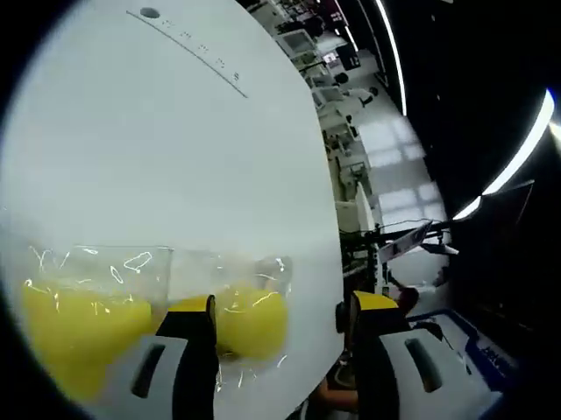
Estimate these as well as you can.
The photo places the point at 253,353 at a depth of 12.6 cm.
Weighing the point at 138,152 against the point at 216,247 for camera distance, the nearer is the point at 138,152.
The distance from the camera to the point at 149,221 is 11.6 cm.
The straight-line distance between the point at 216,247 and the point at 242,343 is 9.5 cm.
